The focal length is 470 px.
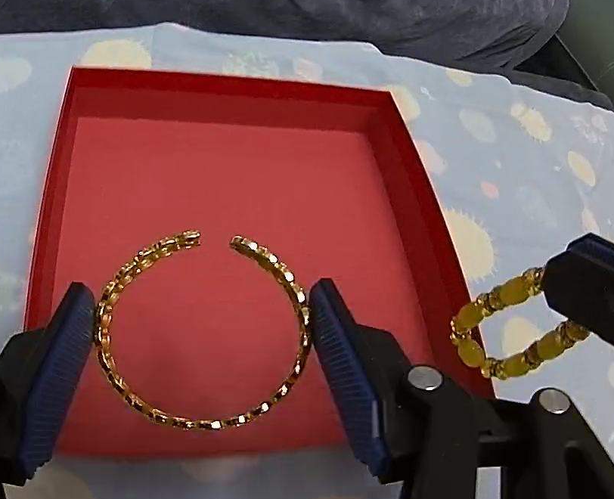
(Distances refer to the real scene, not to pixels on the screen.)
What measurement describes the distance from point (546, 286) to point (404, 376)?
0.066 meters

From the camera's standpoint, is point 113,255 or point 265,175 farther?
point 265,175

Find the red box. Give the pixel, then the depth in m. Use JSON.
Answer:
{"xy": [218, 100], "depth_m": 0.318}

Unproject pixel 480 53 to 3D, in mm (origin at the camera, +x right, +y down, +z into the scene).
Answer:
(464, -464, 1052)

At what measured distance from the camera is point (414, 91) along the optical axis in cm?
43.6

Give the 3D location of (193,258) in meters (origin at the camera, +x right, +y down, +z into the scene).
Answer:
(-0.069, 0.006, 0.281)

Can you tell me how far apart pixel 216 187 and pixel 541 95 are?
45.8cm

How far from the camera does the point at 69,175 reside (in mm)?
276

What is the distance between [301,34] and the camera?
0.848 m

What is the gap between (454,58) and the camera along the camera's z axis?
40.75 inches

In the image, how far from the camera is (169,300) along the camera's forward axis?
262 mm

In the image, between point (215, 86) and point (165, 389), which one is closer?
point (165, 389)

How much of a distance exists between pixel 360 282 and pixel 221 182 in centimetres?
11.6

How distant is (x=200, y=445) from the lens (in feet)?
0.748

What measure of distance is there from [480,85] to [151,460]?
0.484 m

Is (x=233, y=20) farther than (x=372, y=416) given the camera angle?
Yes

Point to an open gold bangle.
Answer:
[197,419]

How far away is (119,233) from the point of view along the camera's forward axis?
0.270 meters

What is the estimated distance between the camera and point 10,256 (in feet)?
0.783
